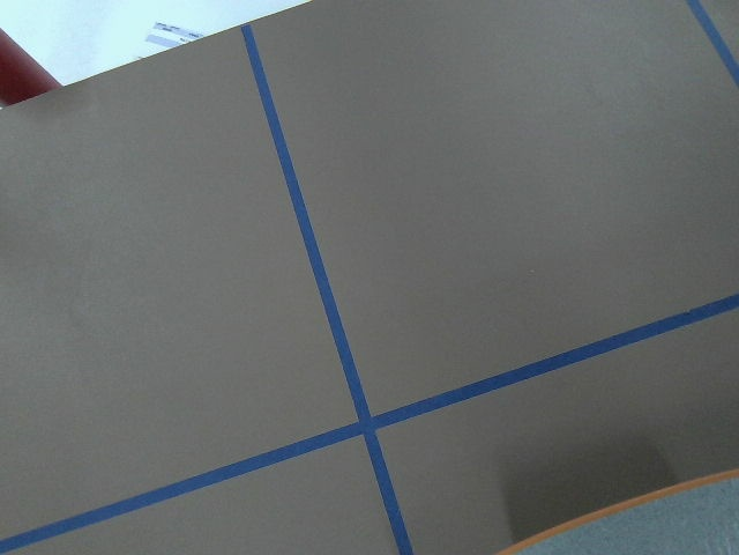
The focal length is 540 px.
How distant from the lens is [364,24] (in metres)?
0.518

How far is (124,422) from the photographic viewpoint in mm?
445

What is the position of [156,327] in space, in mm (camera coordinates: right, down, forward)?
(-184, 41, 462)

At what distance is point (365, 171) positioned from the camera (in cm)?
48.0

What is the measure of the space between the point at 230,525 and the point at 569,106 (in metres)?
0.453

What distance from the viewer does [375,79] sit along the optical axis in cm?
50.2

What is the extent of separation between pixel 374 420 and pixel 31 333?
0.312 m

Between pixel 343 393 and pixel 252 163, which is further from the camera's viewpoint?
pixel 252 163

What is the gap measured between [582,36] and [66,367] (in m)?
0.548

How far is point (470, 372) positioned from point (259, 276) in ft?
0.643

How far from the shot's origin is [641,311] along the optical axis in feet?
1.406

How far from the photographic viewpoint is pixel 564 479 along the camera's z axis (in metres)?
0.404

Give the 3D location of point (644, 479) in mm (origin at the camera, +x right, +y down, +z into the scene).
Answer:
(205, 149, 398)

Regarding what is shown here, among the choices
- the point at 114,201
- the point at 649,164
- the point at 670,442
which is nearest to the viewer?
the point at 670,442

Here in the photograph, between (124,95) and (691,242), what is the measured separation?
1.745ft

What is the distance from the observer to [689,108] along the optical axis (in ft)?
1.530

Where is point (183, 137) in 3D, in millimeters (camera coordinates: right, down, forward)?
(-176, -135, 506)

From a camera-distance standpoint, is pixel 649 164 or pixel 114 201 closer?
pixel 649 164

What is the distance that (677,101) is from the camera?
0.469 m

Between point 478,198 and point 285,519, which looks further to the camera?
point 478,198

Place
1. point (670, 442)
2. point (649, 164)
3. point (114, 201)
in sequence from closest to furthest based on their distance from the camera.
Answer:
point (670, 442) → point (649, 164) → point (114, 201)

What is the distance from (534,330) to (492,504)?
138 mm

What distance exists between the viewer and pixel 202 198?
48.9 centimetres
